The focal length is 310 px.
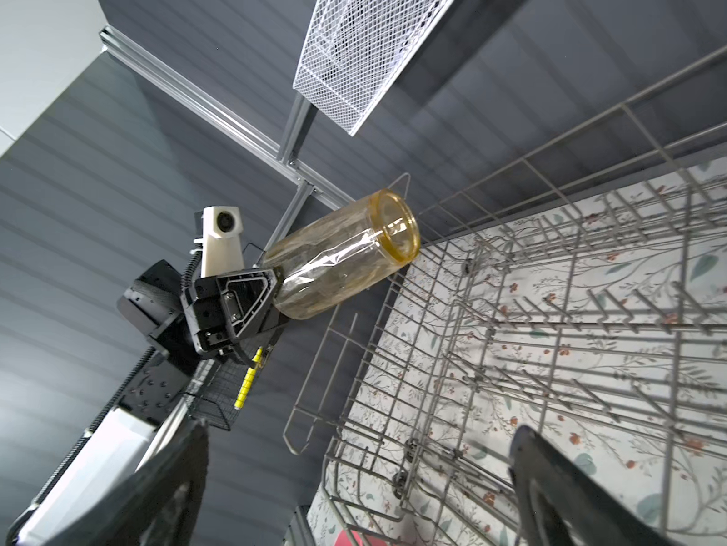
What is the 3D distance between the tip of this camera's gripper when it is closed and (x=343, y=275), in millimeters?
165

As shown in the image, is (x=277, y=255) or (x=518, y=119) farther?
(x=518, y=119)

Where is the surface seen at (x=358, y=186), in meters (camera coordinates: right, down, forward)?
(-0.016, -0.220, 0.830)

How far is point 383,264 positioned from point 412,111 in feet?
1.297

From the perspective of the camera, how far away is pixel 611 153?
438mm

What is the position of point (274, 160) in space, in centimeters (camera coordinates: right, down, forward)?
(-24.9, -29.3, 84.5)

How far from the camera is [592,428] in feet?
1.068

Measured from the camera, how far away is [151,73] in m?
0.741

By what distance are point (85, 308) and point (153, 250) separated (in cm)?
17.4

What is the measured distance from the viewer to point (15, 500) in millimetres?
600

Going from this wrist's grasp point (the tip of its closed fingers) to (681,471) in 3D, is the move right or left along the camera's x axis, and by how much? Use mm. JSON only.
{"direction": "right", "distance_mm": 264}

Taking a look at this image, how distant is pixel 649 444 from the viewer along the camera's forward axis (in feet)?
0.925

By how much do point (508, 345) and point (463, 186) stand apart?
320mm

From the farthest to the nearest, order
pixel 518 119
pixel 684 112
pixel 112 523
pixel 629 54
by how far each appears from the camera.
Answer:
pixel 518 119 → pixel 684 112 → pixel 629 54 → pixel 112 523

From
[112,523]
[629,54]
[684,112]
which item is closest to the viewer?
[112,523]

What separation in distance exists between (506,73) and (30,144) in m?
0.950

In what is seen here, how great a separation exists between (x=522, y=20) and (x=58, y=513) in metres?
0.727

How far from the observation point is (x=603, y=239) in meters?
0.417

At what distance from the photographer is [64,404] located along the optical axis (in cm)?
64.0

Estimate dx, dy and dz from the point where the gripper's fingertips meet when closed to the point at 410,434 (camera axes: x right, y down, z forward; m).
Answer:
(0.085, 0.221, 0.458)

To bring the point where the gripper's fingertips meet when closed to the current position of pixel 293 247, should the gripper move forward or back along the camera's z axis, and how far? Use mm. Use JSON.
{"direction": "forward", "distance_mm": 179}

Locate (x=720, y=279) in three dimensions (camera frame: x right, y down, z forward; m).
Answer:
(0.343, 0.005, 0.295)

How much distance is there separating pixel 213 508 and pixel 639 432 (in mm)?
849

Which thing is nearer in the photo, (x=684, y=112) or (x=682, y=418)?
(x=682, y=418)

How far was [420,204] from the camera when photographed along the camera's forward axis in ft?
2.517

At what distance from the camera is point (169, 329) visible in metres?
0.350

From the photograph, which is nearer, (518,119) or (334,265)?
(334,265)
